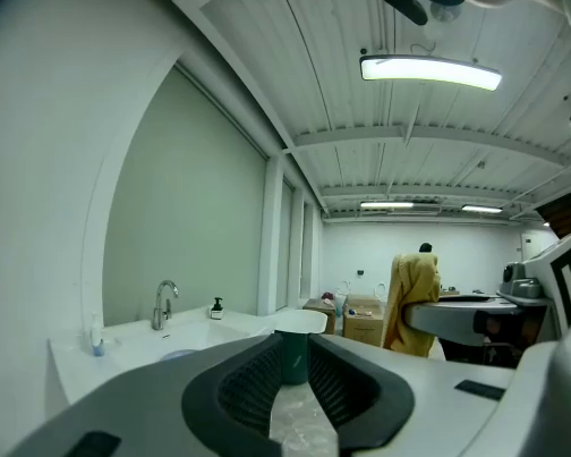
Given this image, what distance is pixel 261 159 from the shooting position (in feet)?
7.221

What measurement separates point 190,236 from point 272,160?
5.234 ft

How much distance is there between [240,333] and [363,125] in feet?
8.435

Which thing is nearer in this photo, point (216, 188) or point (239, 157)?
point (216, 188)

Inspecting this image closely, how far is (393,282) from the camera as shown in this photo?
146mm

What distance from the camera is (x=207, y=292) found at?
50.33 inches

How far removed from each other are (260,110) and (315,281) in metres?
3.451

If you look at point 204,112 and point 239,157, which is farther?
point 239,157

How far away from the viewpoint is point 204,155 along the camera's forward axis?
1.323m

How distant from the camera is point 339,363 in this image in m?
0.064

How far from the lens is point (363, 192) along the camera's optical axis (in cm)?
341.6

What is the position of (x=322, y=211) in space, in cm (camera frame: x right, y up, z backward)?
(100.2, 47.5, -462.5)

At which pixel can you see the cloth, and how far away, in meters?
[415,297], 0.127 meters

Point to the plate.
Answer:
[178,354]

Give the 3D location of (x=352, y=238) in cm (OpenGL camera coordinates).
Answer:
(174.8, -24.5, -424.8)

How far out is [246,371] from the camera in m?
0.064

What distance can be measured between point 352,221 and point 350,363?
4.639 meters

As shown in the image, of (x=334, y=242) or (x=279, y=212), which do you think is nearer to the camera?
(x=279, y=212)

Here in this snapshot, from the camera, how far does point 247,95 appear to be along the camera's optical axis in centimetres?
154.8
